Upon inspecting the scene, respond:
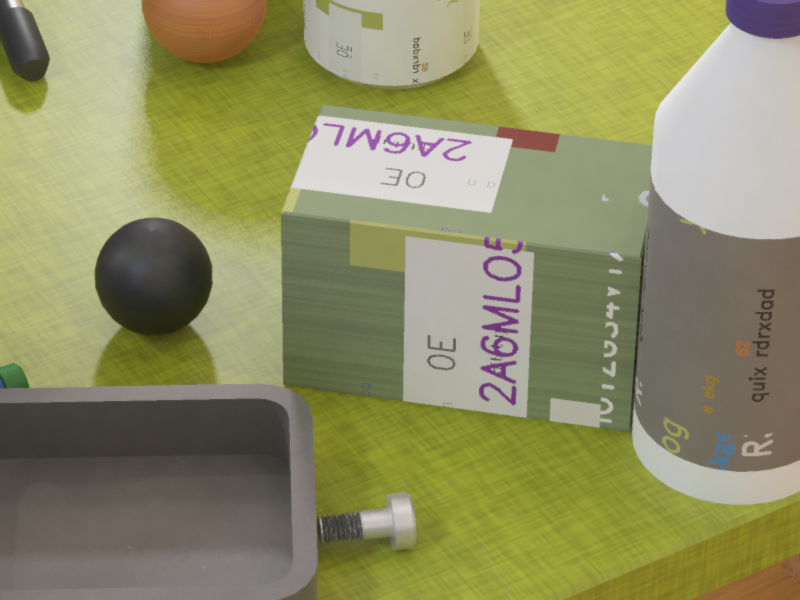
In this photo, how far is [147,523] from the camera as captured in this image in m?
1.121

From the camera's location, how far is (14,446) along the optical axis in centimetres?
114.3

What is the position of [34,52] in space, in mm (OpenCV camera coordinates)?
(-146, -99, 1324)

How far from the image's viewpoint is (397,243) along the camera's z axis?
113.5cm

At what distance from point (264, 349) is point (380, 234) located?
0.089 meters

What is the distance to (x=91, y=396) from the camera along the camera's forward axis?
3.722ft

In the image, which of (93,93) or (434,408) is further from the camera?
(93,93)

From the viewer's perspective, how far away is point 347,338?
3.821 ft

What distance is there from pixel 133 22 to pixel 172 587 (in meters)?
0.373

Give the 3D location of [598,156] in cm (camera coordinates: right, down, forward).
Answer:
(7.0, -5.0, 116.4)

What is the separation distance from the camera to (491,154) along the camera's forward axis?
1.164m

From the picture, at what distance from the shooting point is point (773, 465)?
1.128 m

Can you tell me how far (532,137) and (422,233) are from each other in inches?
2.67

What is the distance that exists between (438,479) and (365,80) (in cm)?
23.4

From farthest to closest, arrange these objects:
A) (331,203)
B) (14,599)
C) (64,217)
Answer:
(64,217)
(331,203)
(14,599)

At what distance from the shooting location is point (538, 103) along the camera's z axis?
1325mm

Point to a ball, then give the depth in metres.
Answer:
(153, 276), 1.177 metres

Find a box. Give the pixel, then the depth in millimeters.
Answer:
(466, 266), 1135 millimeters

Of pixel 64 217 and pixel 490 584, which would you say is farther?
pixel 64 217
